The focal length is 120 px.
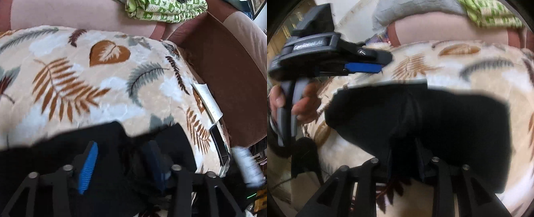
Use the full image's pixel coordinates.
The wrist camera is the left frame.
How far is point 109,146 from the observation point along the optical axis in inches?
6.87

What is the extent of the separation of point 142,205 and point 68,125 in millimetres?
172

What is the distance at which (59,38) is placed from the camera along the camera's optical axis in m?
0.26

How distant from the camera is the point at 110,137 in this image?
18.0 centimetres

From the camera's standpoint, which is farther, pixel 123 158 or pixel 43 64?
pixel 43 64

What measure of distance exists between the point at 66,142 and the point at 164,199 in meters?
0.16

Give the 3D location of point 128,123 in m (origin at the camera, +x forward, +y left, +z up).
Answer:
(0.235, 0.009, -0.028)

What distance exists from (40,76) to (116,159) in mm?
211

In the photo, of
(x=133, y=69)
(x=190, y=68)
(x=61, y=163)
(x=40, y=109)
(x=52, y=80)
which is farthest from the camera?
(x=190, y=68)

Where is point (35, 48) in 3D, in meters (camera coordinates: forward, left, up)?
(0.205, 0.234, 0.151)

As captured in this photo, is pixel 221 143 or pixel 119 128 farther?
pixel 221 143

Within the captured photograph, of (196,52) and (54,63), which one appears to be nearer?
(54,63)

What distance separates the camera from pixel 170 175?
7.4cm

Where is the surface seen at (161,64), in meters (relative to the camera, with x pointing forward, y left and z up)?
(0.426, -0.103, 0.160)

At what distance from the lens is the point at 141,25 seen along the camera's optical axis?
46.1cm

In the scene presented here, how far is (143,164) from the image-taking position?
170mm

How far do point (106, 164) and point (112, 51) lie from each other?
0.30 metres

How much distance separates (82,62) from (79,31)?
7.28 inches

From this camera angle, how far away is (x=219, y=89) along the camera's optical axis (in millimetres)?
526

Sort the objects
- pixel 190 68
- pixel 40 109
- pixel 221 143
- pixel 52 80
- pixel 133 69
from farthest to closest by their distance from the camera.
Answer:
pixel 190 68, pixel 221 143, pixel 133 69, pixel 52 80, pixel 40 109

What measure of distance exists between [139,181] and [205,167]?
256mm

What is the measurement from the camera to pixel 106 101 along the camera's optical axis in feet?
0.77

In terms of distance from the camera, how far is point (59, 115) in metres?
0.18
